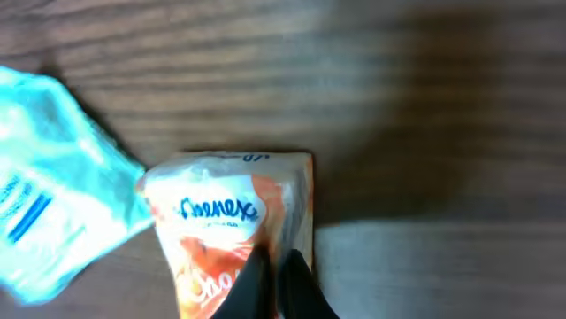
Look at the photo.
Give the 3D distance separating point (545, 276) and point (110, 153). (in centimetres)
15.3 centimetres.
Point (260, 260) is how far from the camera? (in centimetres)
8.2 centimetres.
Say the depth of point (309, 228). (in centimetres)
10.1 centimetres.
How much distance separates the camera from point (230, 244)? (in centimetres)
8.5 centimetres.
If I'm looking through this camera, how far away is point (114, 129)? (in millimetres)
115 millimetres.
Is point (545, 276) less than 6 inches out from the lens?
Yes.
